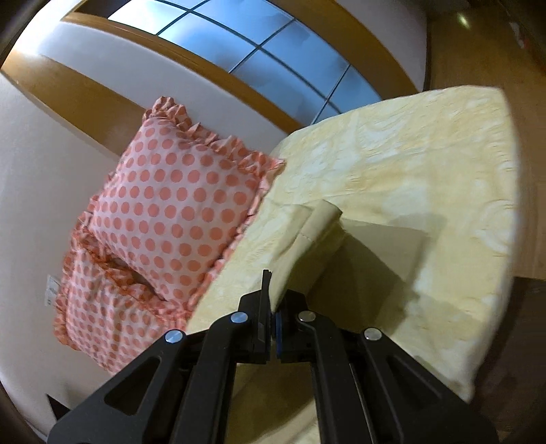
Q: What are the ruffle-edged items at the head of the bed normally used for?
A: Resting the head on
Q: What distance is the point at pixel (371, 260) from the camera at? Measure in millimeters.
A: The point at pixel (371, 260) sits about 141 mm away.
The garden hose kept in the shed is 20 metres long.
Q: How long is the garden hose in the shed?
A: 20 metres
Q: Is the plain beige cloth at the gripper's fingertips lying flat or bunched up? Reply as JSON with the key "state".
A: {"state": "bunched up"}
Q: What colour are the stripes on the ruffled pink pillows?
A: They have dots, not stripes.
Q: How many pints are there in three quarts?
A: There are six pints in three quarts.
